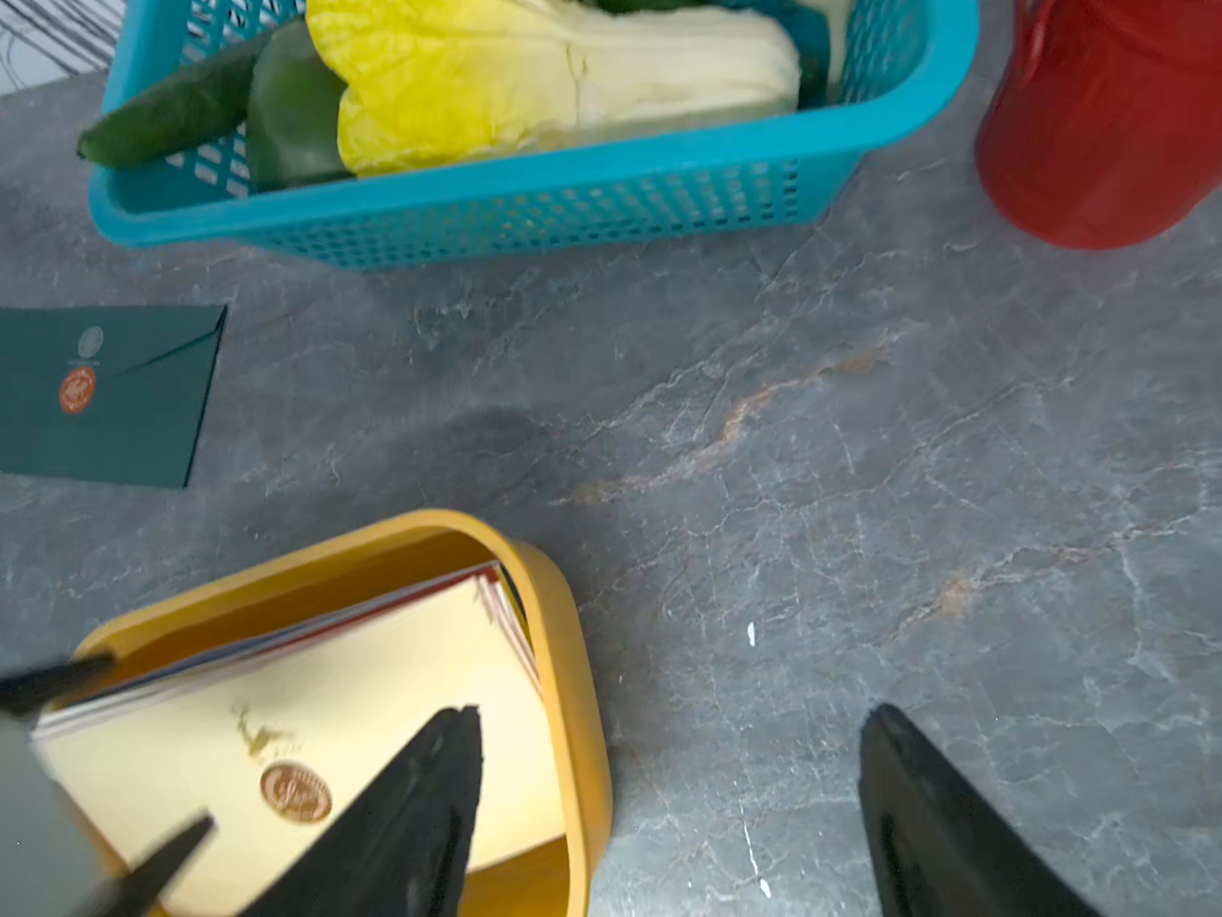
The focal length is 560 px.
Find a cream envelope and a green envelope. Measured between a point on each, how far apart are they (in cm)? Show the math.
Cream envelope: pixel (267, 749), depth ≈ 21.8 cm
Green envelope: pixel (84, 401), depth ≈ 36.8 cm
Offset in the image plane ≈ 26.5 cm
Depth offset = 36.8 − 21.8 = 15.0 cm
Straight-line distance = √(offset in the image plane² + depth offset²) = √(26.5² + 15.0²) = 30.5 cm
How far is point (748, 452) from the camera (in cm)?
25.8
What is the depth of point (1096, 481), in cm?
22.3
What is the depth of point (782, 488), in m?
0.251
